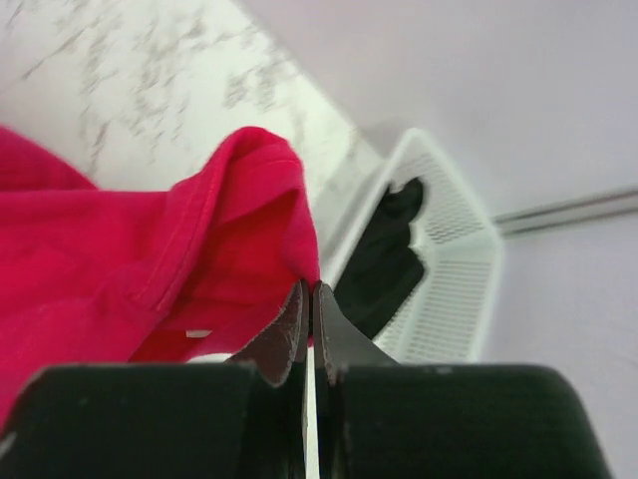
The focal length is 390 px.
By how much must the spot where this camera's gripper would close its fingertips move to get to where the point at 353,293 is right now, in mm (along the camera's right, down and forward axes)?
(46, 44, 324)

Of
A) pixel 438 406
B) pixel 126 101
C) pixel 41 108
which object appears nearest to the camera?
pixel 438 406

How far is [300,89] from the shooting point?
1.804ft

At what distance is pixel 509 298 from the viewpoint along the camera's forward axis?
55.1 cm

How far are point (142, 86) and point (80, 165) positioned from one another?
112 millimetres

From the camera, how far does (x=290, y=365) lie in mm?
76

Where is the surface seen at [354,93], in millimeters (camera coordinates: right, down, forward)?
(53, -209, 552)

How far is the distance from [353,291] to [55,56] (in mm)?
394

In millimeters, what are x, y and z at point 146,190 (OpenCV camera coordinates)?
(-177, -52, 401)

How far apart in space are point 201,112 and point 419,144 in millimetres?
284

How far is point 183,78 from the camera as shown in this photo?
1.468 feet

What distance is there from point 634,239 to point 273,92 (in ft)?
1.606

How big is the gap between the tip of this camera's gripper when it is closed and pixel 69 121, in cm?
35.0

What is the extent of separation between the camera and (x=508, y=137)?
50.3 cm

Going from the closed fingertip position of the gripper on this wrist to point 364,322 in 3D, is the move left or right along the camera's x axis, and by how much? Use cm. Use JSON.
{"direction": "right", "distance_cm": 6.2}

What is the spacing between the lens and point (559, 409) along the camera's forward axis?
0.104 ft

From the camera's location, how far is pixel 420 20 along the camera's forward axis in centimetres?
43.3

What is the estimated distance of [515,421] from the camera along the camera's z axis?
0.102 feet

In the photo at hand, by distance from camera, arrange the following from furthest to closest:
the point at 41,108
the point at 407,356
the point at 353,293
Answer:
the point at 407,356 > the point at 353,293 > the point at 41,108

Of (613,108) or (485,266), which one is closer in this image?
(613,108)

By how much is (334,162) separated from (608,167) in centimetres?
34.7

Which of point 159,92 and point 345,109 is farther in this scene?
point 345,109

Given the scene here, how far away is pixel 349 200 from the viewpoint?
569mm

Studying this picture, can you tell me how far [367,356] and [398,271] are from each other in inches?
17.70

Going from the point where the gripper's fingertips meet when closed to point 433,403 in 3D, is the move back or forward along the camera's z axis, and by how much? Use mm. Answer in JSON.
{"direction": "back", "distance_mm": 117}

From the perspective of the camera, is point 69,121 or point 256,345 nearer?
point 256,345

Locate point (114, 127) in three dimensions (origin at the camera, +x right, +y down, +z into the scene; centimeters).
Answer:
(-20.6, -11.5, 39.3)
